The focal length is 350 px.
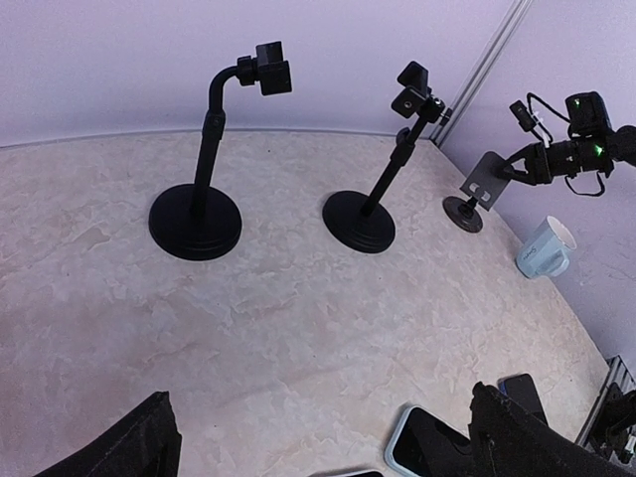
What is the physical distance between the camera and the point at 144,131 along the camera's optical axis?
0.504 m

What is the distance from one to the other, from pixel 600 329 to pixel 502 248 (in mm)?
336

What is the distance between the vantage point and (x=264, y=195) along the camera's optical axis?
1.577ft

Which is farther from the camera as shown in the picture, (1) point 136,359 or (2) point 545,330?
(2) point 545,330

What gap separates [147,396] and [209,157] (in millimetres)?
230

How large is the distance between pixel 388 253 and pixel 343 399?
0.758 ft

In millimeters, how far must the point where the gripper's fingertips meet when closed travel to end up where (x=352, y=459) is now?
246

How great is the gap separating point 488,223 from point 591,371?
14.93 inches

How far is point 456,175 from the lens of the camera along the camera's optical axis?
77.4cm

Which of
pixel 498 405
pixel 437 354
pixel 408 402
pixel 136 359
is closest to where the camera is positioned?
pixel 498 405

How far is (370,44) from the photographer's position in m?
0.580

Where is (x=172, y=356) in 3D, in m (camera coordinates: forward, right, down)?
(0.290, -0.134, 0.107)

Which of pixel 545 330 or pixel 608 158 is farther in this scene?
pixel 545 330

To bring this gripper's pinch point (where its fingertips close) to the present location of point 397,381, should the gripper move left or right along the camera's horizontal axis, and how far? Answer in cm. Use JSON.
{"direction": "right", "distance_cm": 8.4}

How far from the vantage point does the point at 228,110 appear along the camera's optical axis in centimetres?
56.2

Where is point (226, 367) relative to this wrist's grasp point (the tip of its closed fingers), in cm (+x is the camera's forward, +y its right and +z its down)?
(21.0, -8.8, 6.8)

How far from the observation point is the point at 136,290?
0.317m

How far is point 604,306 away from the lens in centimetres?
59.4

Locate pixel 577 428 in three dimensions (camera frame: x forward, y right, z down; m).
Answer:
(0.391, 0.408, 0.299)

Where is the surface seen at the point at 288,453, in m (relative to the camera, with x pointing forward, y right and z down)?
(0.269, -0.027, 0.189)

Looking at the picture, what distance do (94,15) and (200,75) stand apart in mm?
194

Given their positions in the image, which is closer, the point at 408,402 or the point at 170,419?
the point at 170,419

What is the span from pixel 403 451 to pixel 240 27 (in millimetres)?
582

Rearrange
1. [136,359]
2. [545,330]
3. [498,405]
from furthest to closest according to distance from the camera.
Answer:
[545,330] > [136,359] > [498,405]

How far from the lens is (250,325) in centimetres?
34.3

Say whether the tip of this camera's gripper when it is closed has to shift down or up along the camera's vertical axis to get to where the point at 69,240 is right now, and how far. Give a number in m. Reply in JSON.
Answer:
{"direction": "up", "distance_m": 0.049}

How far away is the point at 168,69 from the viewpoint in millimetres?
445
